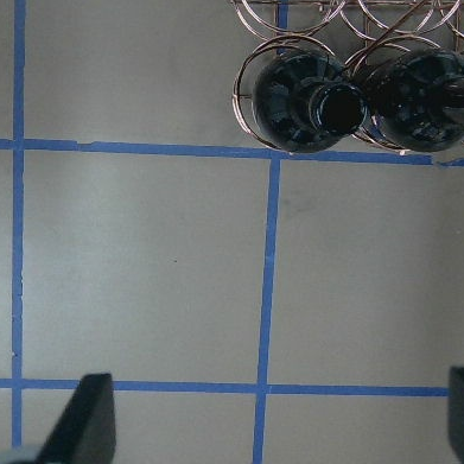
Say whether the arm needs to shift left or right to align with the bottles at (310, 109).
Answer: right
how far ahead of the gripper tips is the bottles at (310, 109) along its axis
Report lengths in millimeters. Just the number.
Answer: 128
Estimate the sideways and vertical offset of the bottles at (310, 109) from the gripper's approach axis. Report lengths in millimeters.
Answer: right: 25, then up: 83
